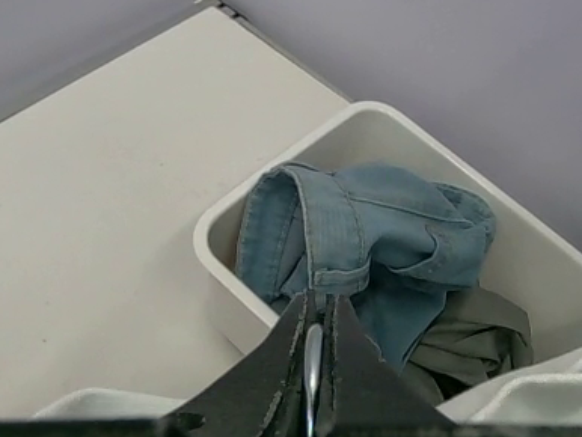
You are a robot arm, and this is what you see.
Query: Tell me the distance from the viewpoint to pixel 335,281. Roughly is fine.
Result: That's 17 inches.
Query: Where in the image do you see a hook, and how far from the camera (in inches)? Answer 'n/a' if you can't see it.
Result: n/a
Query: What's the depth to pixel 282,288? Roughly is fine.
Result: 21 inches from the camera.
